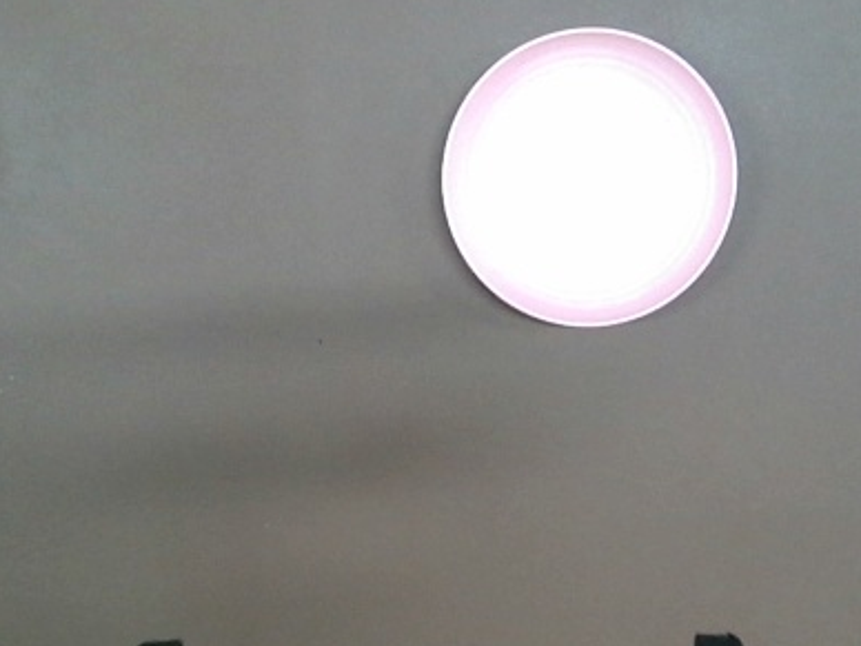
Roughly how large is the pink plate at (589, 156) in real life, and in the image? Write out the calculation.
True size ≈ 19.8 cm
Opposite edges: (589, 29), (589, 325)
Apparent size = 325 - 29 = 296 px
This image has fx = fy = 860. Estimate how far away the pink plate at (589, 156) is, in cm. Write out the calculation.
Depth = focal length × true size / apparent size = 860 × 19.8 / 296 = 57.5 cm
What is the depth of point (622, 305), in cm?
60.1
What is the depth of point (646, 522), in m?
0.646
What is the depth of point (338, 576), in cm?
65.8
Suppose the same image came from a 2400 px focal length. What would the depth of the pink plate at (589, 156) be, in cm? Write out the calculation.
Depth = focal length × true size / apparent size = 2400 × 19.8 / 296 = 160.5 cm
